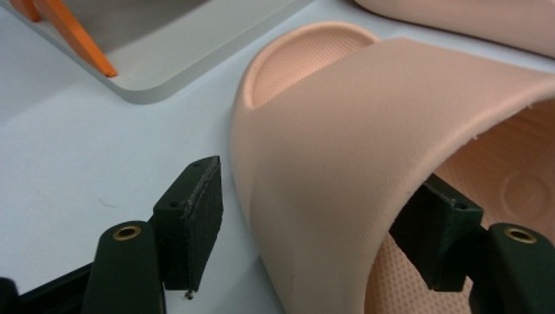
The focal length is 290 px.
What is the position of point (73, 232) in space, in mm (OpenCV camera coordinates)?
(-97, 36, 135)

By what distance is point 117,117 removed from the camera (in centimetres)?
17.8

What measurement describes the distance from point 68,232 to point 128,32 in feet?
0.519

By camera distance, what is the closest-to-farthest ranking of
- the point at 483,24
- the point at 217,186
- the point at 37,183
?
1. the point at 217,186
2. the point at 37,183
3. the point at 483,24

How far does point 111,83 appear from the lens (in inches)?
7.22

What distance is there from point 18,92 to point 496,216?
290 millimetres

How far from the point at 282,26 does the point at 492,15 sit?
0.511 ft

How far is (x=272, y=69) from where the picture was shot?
6.09 inches

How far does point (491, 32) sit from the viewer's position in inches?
8.30

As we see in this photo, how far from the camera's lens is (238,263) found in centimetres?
12.6

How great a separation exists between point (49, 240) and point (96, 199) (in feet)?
0.084

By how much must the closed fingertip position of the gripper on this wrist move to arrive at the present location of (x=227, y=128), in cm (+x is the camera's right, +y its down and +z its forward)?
(-4.0, -2.5, 5.8)

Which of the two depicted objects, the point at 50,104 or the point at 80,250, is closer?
the point at 80,250

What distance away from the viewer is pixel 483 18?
0.684 ft

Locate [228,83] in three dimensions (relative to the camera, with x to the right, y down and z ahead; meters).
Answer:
(-0.034, -0.051, 0.196)

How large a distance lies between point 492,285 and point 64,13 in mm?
228

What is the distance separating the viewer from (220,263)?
126 mm

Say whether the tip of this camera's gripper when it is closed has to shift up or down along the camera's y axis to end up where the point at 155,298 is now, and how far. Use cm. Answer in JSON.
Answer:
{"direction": "down", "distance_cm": 1.7}

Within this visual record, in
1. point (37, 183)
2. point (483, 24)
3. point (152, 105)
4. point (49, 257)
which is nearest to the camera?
point (49, 257)

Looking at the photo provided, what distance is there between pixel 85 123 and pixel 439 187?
19.3cm

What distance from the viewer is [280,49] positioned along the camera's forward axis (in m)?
0.154

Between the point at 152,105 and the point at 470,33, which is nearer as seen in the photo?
the point at 152,105

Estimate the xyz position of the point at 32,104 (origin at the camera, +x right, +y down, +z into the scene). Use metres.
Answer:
(-0.162, -0.035, 0.186)

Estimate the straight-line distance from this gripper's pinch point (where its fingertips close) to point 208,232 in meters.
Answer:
0.045

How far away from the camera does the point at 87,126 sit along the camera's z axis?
174 mm

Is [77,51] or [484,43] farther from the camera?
[484,43]

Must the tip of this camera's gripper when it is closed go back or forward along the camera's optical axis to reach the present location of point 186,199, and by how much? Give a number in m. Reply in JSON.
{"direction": "back", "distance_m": 0.042}
